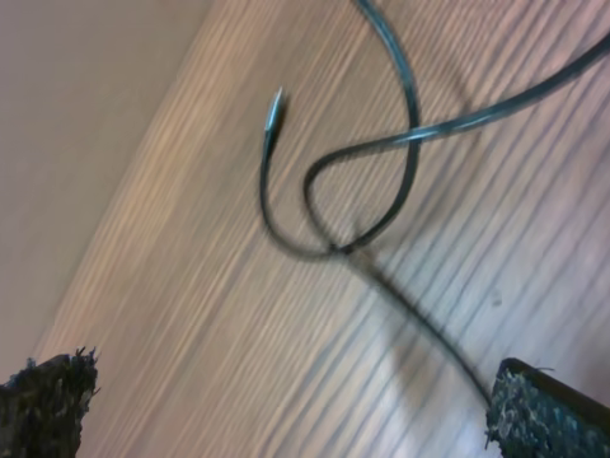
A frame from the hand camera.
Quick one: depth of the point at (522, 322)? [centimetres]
19.0
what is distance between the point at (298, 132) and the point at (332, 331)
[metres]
0.132
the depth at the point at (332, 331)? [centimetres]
23.7
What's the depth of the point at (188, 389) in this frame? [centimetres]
28.2
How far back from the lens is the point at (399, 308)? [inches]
8.7
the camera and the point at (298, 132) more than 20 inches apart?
No
